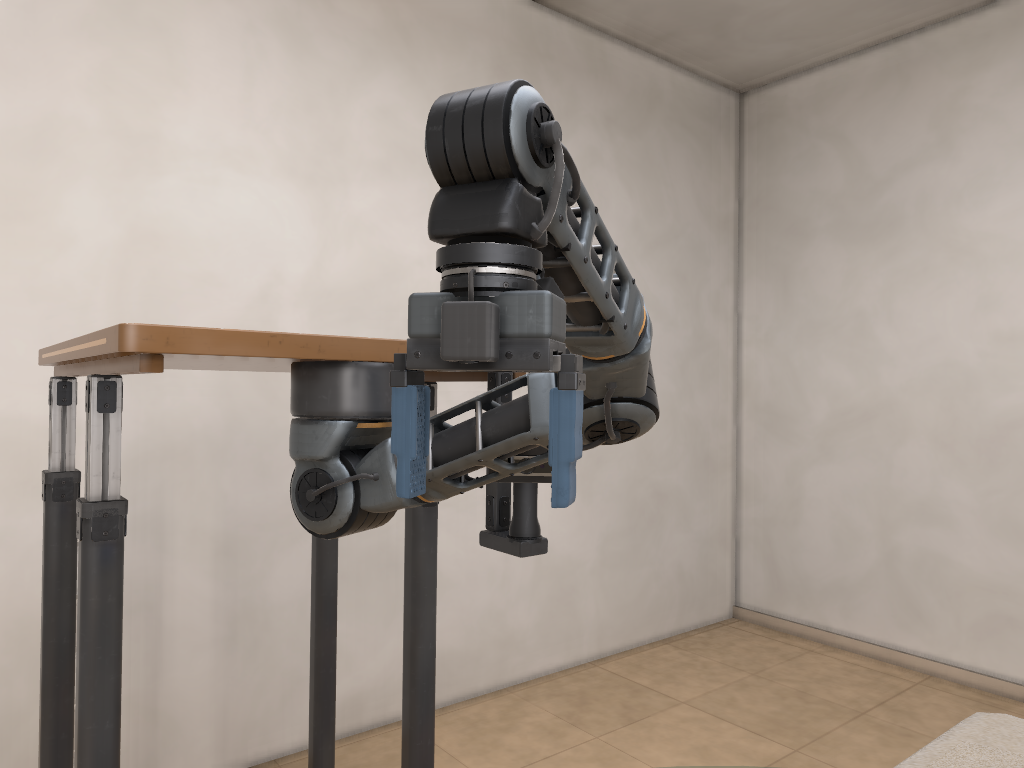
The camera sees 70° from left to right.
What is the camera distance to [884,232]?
317.3 cm

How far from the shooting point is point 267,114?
7.314ft

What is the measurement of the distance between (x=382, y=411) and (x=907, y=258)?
9.536ft

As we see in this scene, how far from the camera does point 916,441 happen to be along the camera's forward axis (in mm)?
3056

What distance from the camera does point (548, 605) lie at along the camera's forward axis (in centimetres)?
294.1

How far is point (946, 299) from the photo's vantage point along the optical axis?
2974 millimetres

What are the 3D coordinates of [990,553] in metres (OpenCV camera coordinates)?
(1.868, 0.662, 2.836)

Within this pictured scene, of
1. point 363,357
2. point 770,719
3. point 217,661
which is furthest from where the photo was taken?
point 770,719

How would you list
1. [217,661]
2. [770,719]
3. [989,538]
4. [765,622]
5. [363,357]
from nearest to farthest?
[363,357]
[217,661]
[770,719]
[989,538]
[765,622]

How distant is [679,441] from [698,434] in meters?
0.15

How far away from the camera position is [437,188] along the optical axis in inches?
102.85

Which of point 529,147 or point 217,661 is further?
point 217,661

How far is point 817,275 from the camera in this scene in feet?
11.19

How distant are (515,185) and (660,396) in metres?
3.01

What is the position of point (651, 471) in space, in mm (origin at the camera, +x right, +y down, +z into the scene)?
(640, 401, 3332)

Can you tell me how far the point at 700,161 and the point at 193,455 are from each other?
2.69 meters

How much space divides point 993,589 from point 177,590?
2.93 m

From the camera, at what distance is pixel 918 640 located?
3.04m

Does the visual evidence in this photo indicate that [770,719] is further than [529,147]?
Yes

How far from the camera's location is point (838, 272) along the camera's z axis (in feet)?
10.93

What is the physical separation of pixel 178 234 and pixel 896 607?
3.12 metres

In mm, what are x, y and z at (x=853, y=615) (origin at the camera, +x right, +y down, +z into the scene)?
(1529, 1037, 3253)

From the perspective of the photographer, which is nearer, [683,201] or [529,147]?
[529,147]
